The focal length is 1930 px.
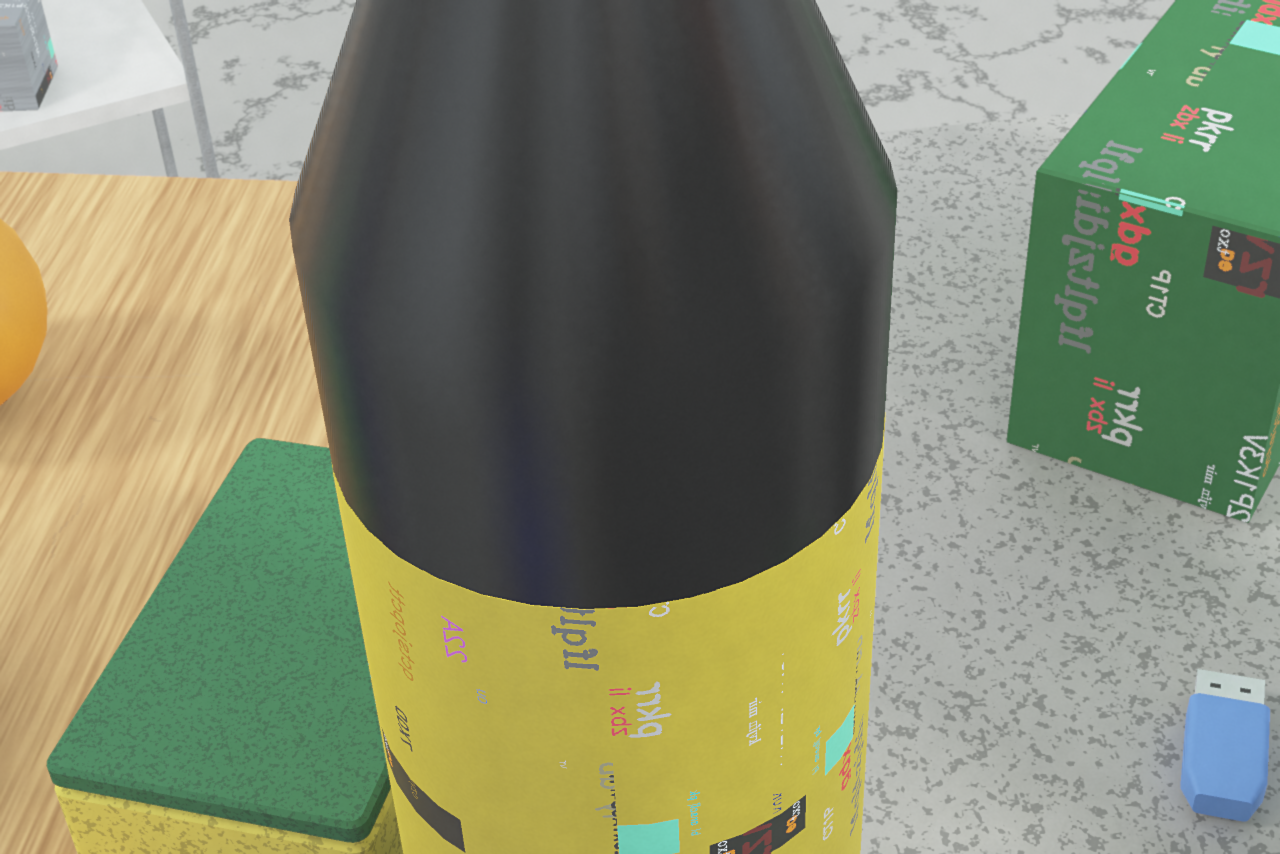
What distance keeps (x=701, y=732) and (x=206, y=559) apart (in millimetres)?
185

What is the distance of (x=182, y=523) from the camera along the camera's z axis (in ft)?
1.546

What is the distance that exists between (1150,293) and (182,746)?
233 millimetres

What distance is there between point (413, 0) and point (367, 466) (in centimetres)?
6.0

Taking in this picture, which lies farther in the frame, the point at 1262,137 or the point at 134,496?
the point at 134,496

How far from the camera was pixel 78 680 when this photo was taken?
432 mm

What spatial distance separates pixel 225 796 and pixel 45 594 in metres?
0.117

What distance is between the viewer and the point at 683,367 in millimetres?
214

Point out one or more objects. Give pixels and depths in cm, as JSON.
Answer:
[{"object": "plug", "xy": [1226, 746], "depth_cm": 39.7}]

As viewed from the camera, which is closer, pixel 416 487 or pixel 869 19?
pixel 416 487

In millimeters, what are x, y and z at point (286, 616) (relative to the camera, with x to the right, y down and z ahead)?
(-72, 39, 395)

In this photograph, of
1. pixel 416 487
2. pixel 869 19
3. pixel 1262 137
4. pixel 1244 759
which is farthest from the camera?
pixel 869 19

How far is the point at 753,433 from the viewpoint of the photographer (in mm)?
225

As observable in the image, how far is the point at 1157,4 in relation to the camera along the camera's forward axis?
2.123m

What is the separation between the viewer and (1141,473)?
1.537 feet

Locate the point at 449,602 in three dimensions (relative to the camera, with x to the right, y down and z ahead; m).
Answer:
(-0.024, 0.022, 0.243)

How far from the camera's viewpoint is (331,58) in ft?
6.887

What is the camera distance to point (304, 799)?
0.358m
